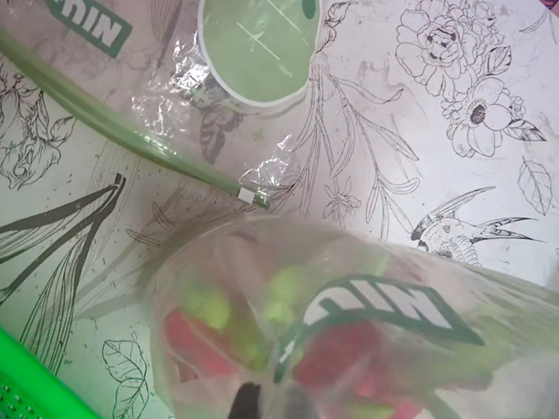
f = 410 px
Looking through the camera, point column 354, row 64 is about 421 mm away.
For point column 363, row 65 versus point column 51, row 358, the deeper object is point column 363, row 65.
Between point column 479, row 29 and point column 288, row 53, the one that comes first in depth is point column 288, row 53.
The camera sees point column 349, row 0 at a depth of 429 mm.
The real-world distance between point column 349, row 0 and point column 51, row 358 is approximately 422 mm.
The range from the camera to point column 254, row 151 is 389 mm.
